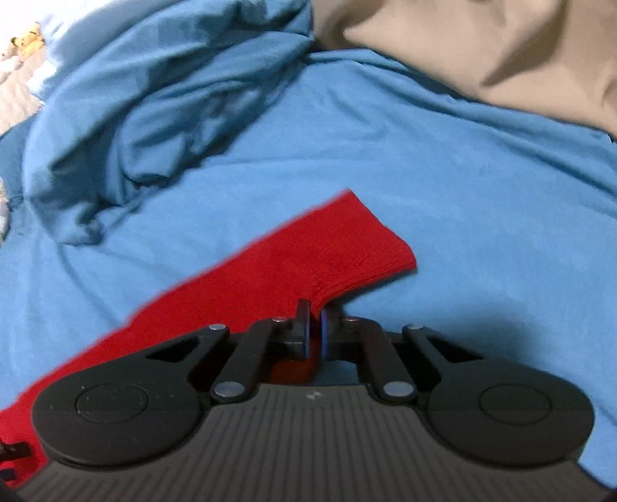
Operator: distance the spot at (139, 121) and the spot seen at (481, 50)
Answer in a sentence.
Robot: The segment joining the spot at (139, 121) and the spot seen at (481, 50) has a length of 0.406 metres.
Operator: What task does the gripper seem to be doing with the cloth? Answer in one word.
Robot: Folding
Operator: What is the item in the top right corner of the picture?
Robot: Beige fabric
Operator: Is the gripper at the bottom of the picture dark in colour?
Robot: Yes, the gripper is black or dark grey.
Operator: Give me the depth of the rumpled blue duvet seen at (162, 108). Answer in a sentence.
Robot: In this image, the depth of the rumpled blue duvet seen at (162, 108) is roughly 0.291 metres.
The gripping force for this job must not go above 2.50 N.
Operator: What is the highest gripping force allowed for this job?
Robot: The highest gripping force allowed is 2.50 N.
